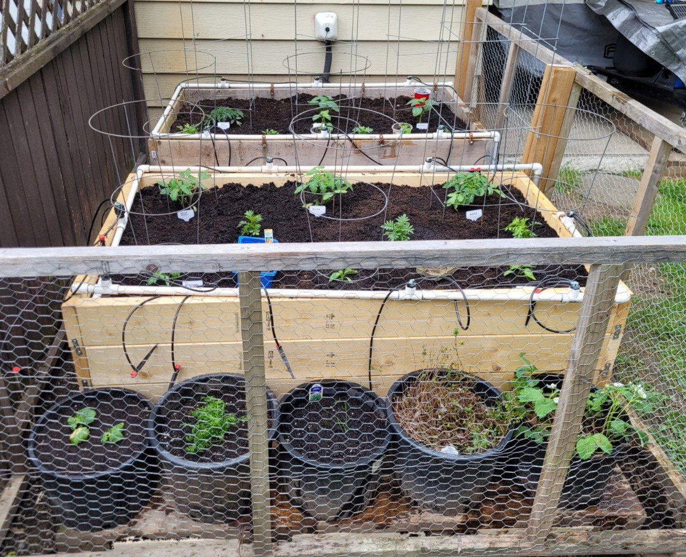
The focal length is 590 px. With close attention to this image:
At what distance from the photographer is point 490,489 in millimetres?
2111

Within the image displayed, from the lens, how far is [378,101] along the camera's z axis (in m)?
4.54

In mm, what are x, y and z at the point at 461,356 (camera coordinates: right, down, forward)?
(474, 315, 2363)

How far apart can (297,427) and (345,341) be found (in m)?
0.38

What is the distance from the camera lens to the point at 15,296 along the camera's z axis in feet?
7.86

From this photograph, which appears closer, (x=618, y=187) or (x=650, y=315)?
(x=650, y=315)

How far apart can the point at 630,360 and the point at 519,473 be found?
1.20 m

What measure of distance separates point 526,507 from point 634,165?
4.14 metres

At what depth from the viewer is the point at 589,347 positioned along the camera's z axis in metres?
1.63

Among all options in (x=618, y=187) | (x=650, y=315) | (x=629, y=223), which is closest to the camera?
(x=629, y=223)

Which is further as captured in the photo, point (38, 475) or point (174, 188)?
point (174, 188)

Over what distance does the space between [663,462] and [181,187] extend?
7.98 feet

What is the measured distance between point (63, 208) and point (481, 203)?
7.23 feet

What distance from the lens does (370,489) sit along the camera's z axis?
81.5 inches

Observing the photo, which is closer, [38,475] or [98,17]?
[38,475]

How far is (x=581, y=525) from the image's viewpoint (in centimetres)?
206

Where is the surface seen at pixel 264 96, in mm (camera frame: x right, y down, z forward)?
(-610, -1414, 4562)

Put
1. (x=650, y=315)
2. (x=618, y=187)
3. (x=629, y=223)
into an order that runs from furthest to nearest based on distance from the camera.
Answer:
(x=618, y=187) > (x=650, y=315) > (x=629, y=223)

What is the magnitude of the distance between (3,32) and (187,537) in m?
2.05

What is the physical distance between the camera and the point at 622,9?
17.1 ft

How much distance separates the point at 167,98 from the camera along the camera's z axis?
4.14m

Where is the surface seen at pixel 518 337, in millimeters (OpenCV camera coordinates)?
(704, 238, 2355)

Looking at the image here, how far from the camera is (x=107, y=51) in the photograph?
3.86 m
